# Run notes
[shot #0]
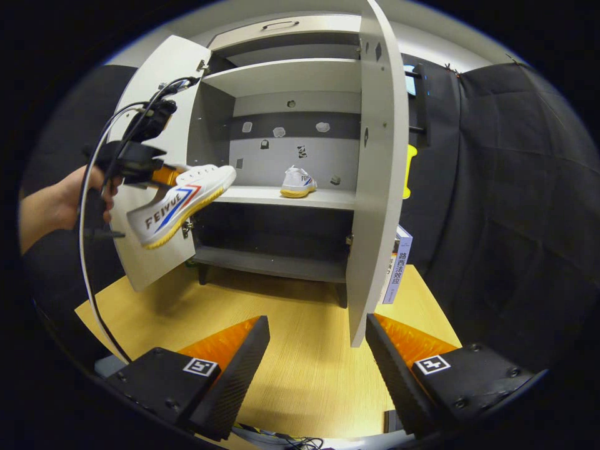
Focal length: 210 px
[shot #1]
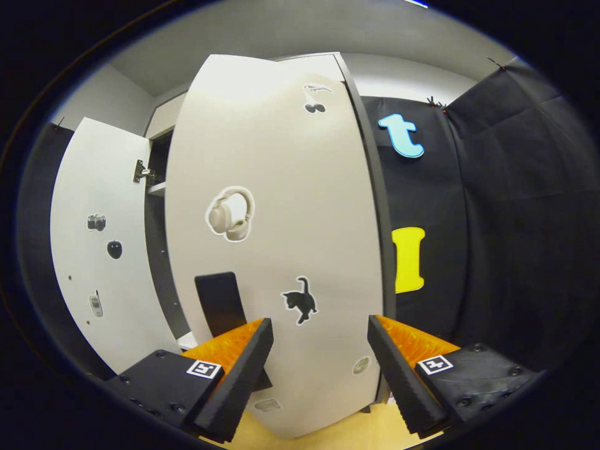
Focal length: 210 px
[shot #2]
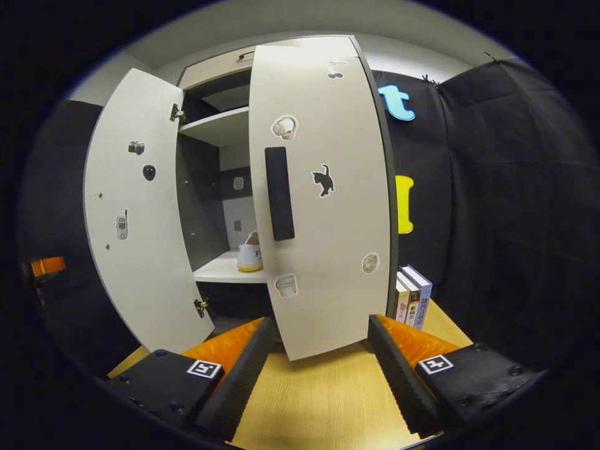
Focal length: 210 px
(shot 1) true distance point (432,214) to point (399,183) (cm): 20.8
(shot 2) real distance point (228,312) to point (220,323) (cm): 6.4
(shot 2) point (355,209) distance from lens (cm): 35.8
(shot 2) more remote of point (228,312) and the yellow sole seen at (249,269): point (228,312)
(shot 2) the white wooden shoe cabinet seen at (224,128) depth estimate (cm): 48.9
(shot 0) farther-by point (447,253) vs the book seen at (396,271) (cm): 32.5
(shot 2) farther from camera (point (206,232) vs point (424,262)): point (424,262)
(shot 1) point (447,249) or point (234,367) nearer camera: point (234,367)
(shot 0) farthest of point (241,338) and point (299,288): point (299,288)
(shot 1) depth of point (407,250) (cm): 68.6
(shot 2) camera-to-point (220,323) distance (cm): 50.3
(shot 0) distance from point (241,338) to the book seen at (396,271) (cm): 50.9
